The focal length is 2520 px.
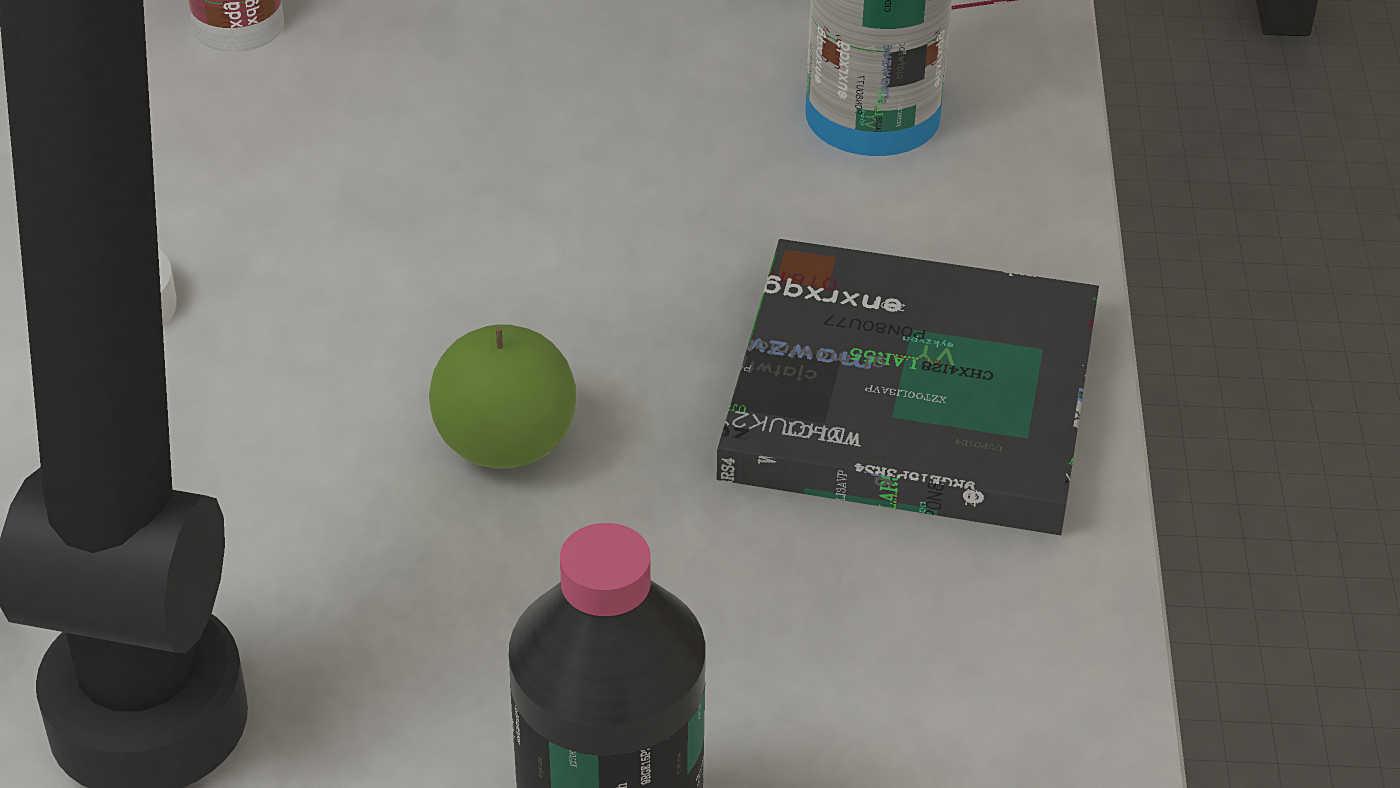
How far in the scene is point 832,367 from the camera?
1096mm

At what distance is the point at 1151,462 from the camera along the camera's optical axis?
7.085 ft

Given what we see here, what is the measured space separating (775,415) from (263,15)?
0.386 metres

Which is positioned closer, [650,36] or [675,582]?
[675,582]

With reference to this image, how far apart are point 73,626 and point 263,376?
24.0 cm

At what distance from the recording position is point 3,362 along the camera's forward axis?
44.15 inches

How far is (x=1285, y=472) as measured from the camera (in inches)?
84.76

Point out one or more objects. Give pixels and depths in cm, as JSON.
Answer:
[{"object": "box", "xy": [912, 386], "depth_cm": 108.8}]

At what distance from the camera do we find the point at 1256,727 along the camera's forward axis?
76.90 inches

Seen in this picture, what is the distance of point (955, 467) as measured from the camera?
3.453ft

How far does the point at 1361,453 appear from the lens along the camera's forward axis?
2170 mm

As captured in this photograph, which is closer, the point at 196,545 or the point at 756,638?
the point at 196,545

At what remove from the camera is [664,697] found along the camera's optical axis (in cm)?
84.5

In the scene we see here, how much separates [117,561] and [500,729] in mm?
174

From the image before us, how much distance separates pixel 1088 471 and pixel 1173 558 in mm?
1029

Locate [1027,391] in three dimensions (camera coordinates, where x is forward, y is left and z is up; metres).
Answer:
(1.086, -0.141, 0.001)

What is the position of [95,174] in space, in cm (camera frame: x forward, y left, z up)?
(80.7, 19.3, 7.0)

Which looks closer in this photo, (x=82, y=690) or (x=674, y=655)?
(x=674, y=655)
